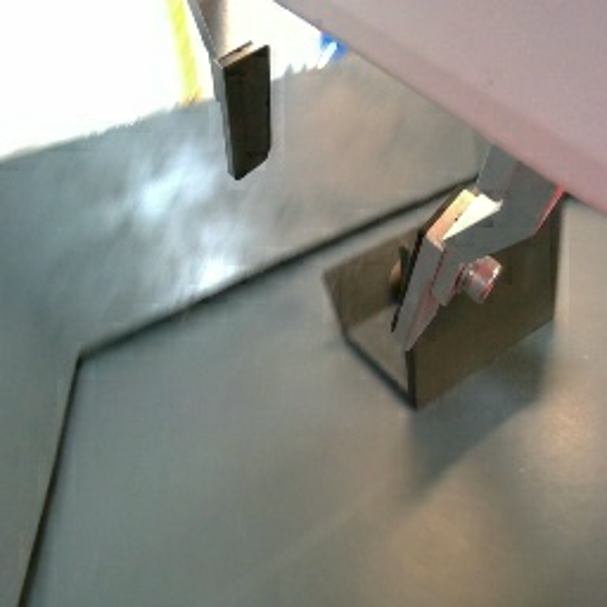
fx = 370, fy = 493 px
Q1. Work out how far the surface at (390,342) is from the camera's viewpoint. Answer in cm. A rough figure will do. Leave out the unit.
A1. 25

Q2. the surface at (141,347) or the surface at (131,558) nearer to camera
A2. surface at (131,558)

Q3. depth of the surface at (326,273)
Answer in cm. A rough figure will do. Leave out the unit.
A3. 28

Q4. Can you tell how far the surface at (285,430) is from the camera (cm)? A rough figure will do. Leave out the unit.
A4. 22

